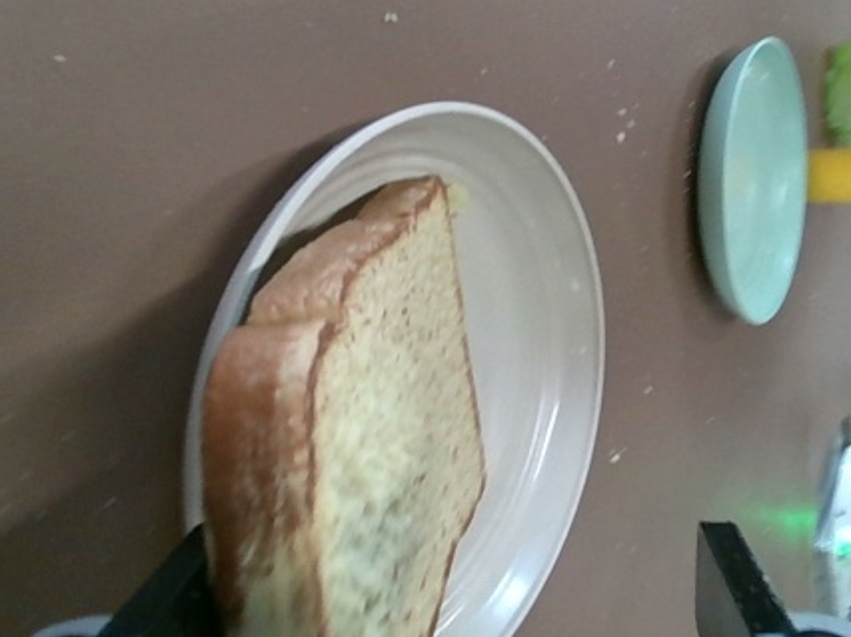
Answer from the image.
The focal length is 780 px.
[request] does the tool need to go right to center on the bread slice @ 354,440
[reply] No.
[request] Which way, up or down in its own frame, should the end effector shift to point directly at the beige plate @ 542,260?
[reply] Move the gripper up.
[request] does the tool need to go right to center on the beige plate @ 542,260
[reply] Yes.
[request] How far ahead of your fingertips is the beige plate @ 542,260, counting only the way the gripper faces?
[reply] Around 6.1 inches to go.
